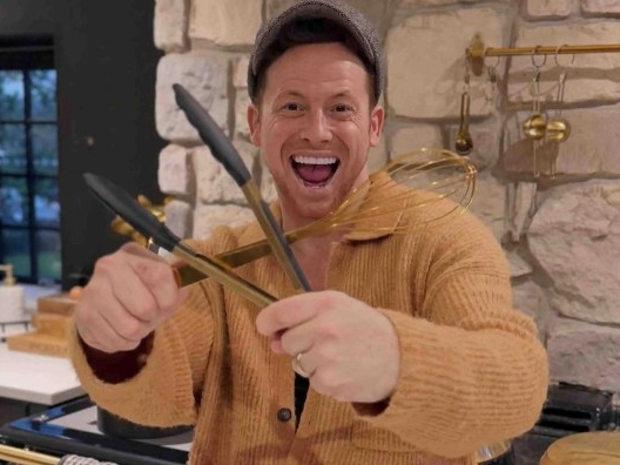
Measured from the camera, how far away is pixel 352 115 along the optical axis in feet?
2.49

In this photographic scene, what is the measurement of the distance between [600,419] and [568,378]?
11 centimetres

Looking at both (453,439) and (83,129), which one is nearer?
(453,439)

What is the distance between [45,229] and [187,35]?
1154mm

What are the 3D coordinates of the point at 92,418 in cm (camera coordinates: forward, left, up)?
(151, 41, -35)

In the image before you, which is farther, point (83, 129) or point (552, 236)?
point (83, 129)

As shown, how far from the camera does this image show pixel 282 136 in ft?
2.48

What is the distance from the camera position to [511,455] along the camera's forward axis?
112 cm

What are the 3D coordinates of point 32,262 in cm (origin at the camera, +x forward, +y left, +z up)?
(265, 92, -10)

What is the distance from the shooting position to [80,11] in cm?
218

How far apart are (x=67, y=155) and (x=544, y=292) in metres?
1.41

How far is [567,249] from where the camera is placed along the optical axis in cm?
140

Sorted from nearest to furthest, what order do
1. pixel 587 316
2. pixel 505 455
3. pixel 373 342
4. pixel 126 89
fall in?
1. pixel 373 342
2. pixel 505 455
3. pixel 587 316
4. pixel 126 89

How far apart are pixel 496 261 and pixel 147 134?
5.02 ft

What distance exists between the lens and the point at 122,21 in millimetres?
2095

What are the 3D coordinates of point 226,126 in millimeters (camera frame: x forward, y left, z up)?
(1684, 178, 225)

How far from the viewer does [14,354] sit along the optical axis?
1941 millimetres

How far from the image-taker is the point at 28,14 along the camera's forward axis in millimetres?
2314

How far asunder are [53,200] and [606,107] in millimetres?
1805

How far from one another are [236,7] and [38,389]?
35.1 inches

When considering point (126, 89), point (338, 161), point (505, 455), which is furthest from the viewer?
point (126, 89)

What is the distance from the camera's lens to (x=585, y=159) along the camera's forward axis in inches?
54.2

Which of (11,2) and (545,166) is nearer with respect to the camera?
(545,166)
